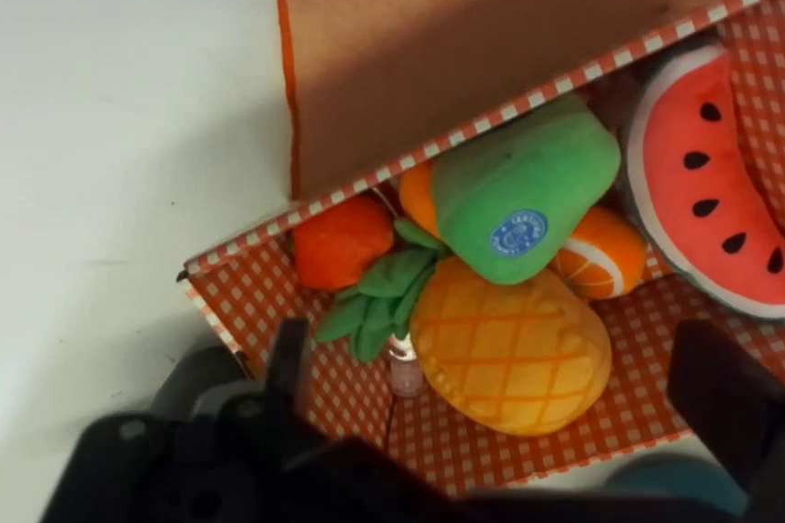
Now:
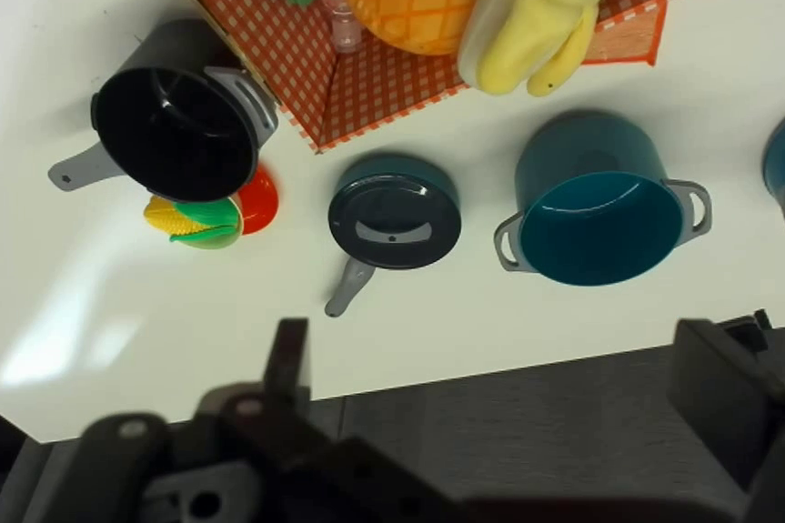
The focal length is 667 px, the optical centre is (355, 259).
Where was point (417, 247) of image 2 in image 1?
out of view
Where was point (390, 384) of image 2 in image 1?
out of view
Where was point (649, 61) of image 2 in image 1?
hidden
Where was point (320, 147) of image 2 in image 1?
hidden
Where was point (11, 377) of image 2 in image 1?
out of view
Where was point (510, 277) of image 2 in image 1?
out of view
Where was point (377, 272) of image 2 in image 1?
out of view
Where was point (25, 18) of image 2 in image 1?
[50, 334]
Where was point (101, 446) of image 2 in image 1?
on the gripper
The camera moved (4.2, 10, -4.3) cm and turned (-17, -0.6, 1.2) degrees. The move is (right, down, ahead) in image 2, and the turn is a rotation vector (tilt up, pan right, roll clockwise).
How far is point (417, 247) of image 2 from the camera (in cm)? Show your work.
In image 1: out of view, so can't triangulate
Depth by eye: about 59.4 cm
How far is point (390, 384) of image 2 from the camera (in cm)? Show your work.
In image 1: out of view, so can't triangulate
Depth by eye: about 82.8 cm
